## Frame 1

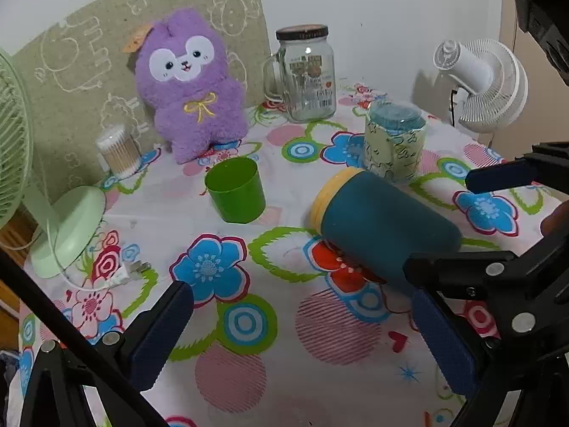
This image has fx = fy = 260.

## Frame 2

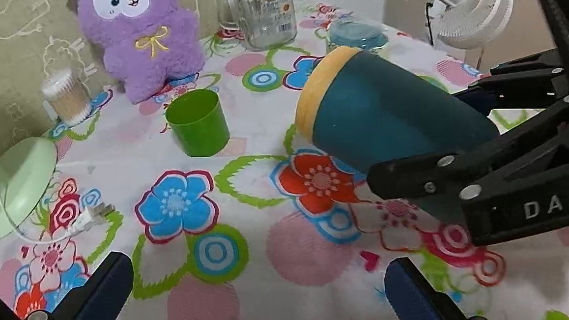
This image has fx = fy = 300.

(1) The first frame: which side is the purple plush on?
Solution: left
